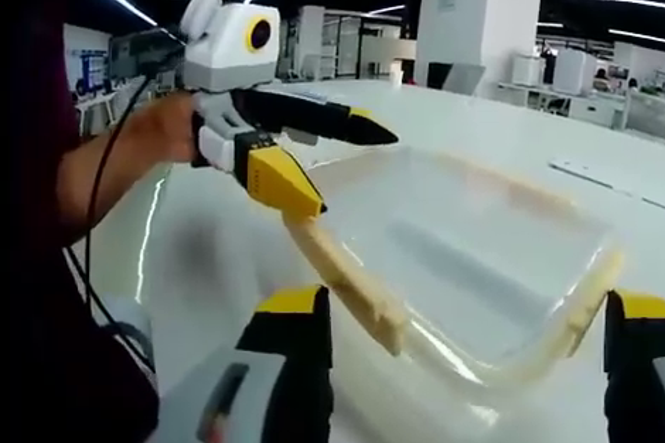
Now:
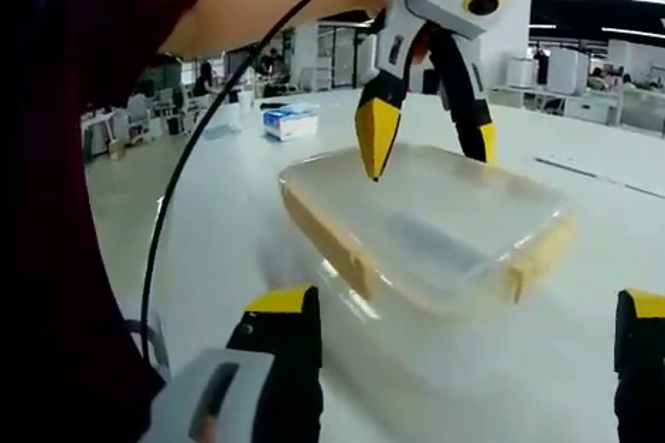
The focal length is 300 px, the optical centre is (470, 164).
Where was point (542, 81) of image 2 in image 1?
[548, 80]
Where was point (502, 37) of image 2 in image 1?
[509, 34]
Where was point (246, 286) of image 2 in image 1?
[244, 309]
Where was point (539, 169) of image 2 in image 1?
[556, 178]
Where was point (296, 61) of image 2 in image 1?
[300, 48]
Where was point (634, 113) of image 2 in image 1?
[640, 118]
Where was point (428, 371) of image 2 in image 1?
[456, 415]
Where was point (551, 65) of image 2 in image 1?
[557, 65]
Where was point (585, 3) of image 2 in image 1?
[592, 4]
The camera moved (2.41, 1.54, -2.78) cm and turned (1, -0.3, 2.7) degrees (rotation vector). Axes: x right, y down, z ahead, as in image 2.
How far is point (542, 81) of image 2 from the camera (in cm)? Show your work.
Same point in image 1: (548, 80)
Lens distortion: small
Without the rotation = (548, 80) rotated by (-1, 0.3, -2.7) degrees = (545, 82)
Disparity in x = 545 - 542 = 3 px, too small to triangulate
Depth by eye ~ 297.6 cm
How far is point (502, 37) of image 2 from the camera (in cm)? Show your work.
Same point in image 1: (509, 34)
Lens distortion: too large to triangulate
Depth by eye ~ 326.6 cm
